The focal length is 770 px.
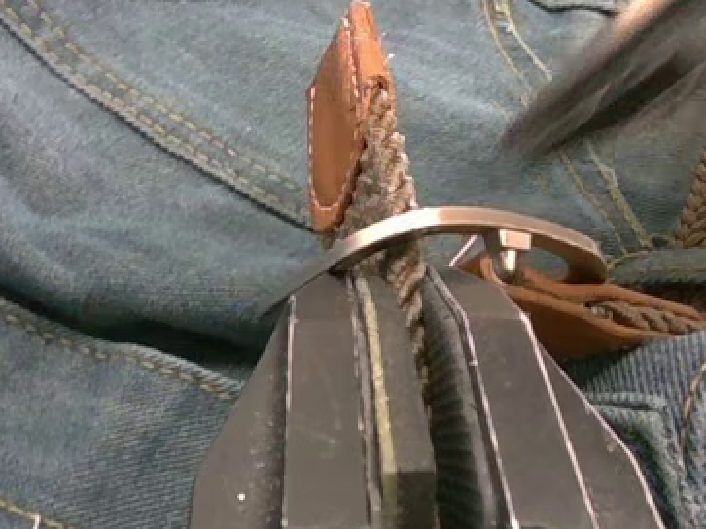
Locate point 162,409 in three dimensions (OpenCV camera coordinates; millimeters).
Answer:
(-35, 27, 141)

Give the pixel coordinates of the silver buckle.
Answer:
(473,226)

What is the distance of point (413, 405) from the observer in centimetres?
6.8

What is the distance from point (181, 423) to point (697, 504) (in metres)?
0.087

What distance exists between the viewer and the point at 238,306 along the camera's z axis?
0.158 m

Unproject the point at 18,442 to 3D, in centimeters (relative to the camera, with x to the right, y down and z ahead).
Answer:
(-5.8, 3.1, 13.4)

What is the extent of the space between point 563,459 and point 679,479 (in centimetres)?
4.0

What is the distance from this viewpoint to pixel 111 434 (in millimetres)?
138

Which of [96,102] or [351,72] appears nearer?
[351,72]

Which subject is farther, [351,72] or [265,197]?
[265,197]

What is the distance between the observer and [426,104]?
0.690 feet

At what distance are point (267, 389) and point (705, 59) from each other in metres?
0.101

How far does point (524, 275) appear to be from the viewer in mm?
110

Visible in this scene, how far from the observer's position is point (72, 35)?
0.636ft

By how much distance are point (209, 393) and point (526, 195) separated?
0.327 feet

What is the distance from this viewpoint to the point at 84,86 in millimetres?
187

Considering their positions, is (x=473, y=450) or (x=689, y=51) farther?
(x=689, y=51)

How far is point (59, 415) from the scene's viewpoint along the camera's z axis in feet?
0.452
